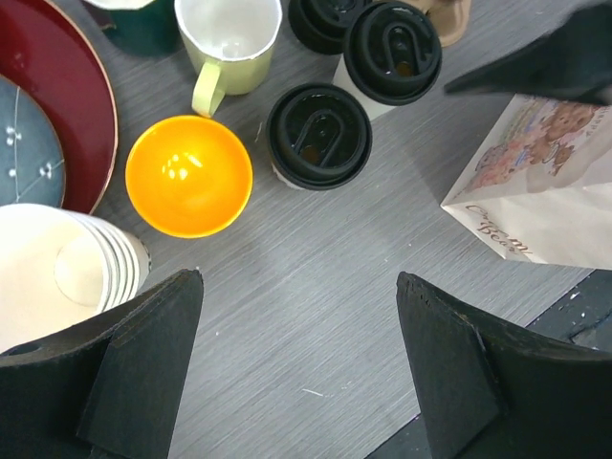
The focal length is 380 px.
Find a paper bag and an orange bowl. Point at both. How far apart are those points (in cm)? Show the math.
Paper bag: at (532, 193), depth ≈ 30.8 cm
Orange bowl: at (187, 171), depth ≈ 37.1 cm
Offset across the image ≈ 30.5 cm
Depth offset = 37.1 - 30.8 = 6.3 cm
Total distance = sqrt(offset across the image^2 + depth offset^2) = sqrt(30.5^2 + 6.3^2) = 31.1 cm
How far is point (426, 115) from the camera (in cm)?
44.5
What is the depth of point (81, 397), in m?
0.068
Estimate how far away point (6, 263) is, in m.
0.245
